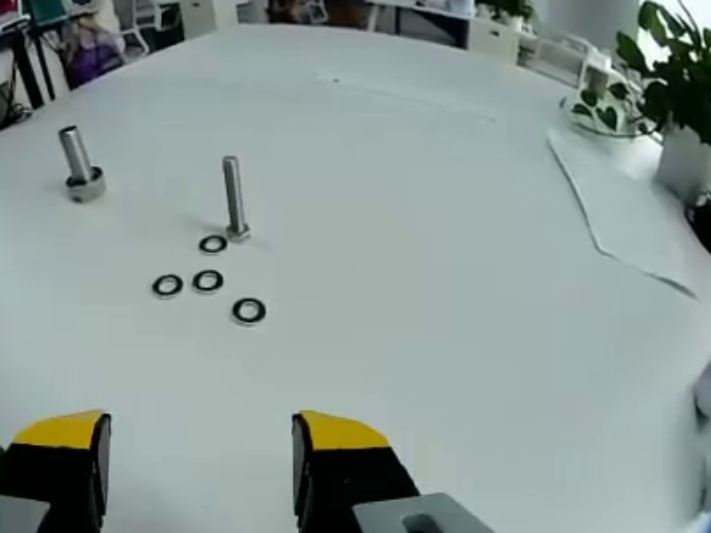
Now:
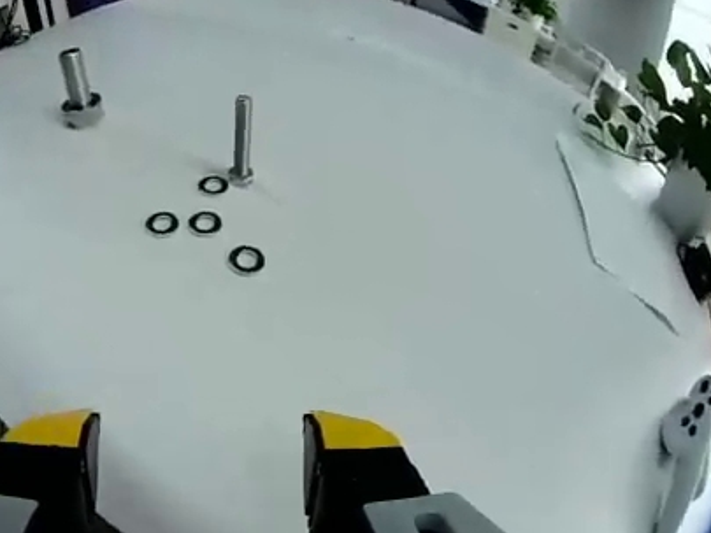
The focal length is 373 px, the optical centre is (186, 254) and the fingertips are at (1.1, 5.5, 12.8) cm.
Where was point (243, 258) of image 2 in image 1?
[245, 310]
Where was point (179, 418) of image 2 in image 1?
[190, 458]
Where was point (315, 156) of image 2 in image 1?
[307, 203]
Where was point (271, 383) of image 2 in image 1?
[276, 421]
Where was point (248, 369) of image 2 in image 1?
[254, 411]
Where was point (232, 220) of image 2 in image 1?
[233, 275]
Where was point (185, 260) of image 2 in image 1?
[190, 317]
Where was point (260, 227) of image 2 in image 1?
[260, 279]
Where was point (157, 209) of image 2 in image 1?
[162, 272]
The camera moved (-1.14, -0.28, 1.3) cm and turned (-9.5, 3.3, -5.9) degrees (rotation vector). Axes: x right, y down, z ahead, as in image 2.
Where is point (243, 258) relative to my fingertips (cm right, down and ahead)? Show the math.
Match in image 1: (245, 310)
Lens distortion: small
With the camera's turn undone = (245, 310) rotated by (9.5, -3.3, 5.9) degrees = (220, 252)
Parallax in x = 220 - 243 = -23 px
Pixels from centre = 220 - 186 = 34 px
Depth = (focal length · move right - pixels from centre · move ahead) / parallax = (373 · (-1.14) - 34 · 1.3) / (-23) = (-425.22 - 44.2) / (-23) = -469.42 / (-23) = 20.4 cm
Right of the camera = (x - centre x) · depth / focal length = (243 - 186) · 20.4 / 373 = 3.1 cm
Down from the camera = (y - centre y) · depth / focal length = (258 - 254) · 20.4 / 373 = 0.2 cm
Offset = (right, down, depth) - fingertips = (3.1, 0.2, 20.4) - (1.1, 5.5, 12.8) = (2.0, -5.3, 7.6) cm
Between the fingers? no
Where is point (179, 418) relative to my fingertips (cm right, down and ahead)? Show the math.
Match in image 1: (190, 458)
Lens distortion: too large to triangulate
Depth ≈ 15.0 cm
Right of the camera ≈ -0.3 cm
Down from the camera ≈ 7.1 cm
Offset = (right, down, depth) - fingertips = (-0.3, 7.1, 15.0) - (1.1, 5.5, 12.8) = (-1.4, 1.6, 2.2) cm
Between the fingers? no
